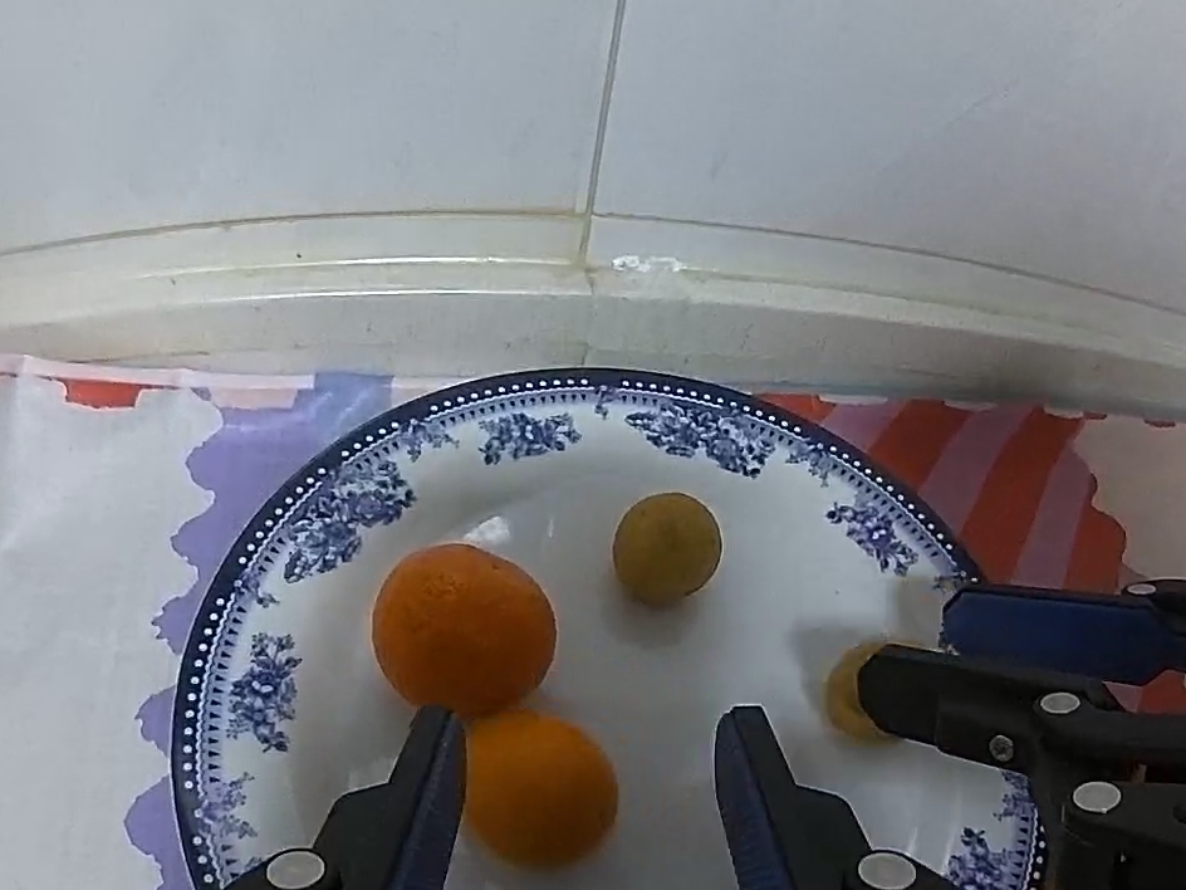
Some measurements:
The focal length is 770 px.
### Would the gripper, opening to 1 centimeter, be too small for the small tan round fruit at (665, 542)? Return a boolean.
true

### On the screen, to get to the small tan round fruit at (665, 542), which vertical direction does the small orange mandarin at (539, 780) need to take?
up

